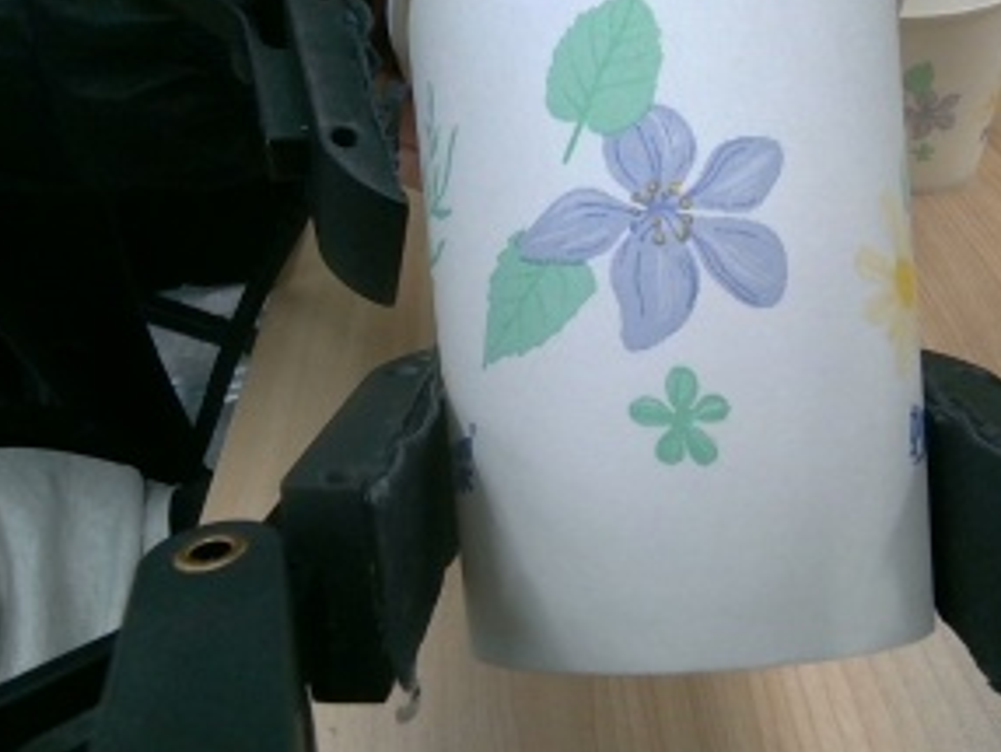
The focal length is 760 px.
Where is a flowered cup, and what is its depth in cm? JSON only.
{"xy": [656, 85], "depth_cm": 7.0}
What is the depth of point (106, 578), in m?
0.296
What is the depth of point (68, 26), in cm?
26.3
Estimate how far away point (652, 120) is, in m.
0.070
